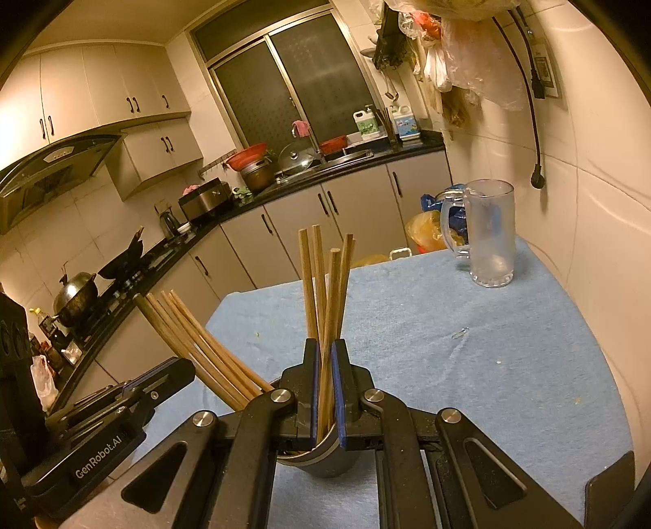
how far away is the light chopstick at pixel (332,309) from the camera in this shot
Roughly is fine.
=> 15 cm.
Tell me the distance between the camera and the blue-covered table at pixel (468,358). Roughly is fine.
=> Estimated at 25 cm.
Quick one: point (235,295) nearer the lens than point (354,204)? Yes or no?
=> Yes.
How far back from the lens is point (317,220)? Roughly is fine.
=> I'd say 141 cm.
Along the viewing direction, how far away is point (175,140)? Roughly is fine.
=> Somewhere near 145 cm.
